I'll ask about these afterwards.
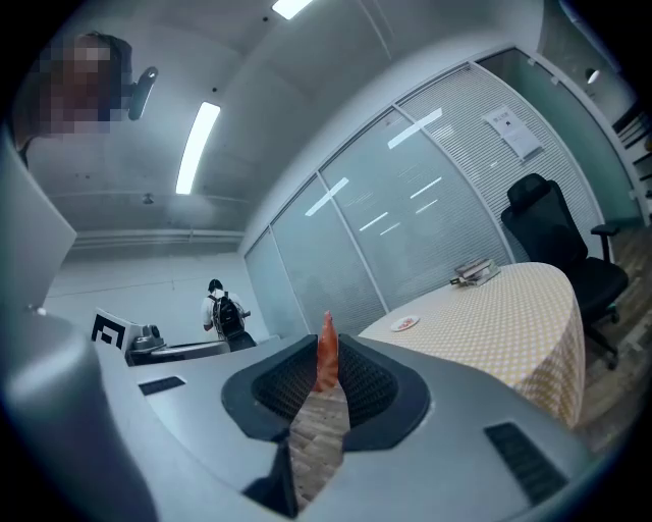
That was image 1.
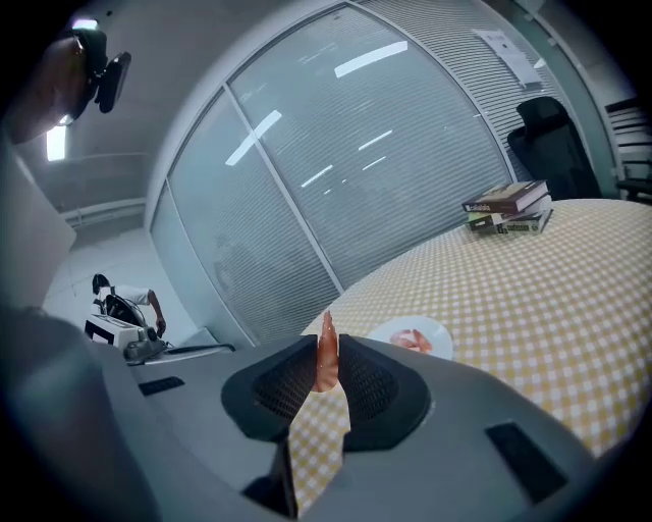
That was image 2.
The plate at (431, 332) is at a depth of 0.20 m.
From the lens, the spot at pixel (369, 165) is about 0.62 m away.
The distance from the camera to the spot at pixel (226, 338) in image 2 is 1.43 m.
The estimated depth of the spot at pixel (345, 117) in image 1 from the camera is 1.39 m.
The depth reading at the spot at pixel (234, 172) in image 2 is 0.81 m.
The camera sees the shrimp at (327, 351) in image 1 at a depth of 0.10 m.
